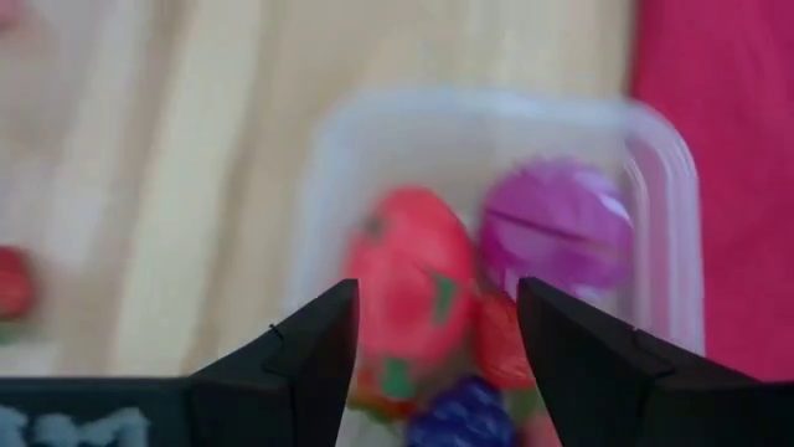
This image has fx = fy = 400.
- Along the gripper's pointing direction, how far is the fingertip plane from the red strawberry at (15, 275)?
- 0.060 meters
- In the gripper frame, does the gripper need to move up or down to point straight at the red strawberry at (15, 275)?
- Down
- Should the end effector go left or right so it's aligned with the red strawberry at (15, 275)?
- Left
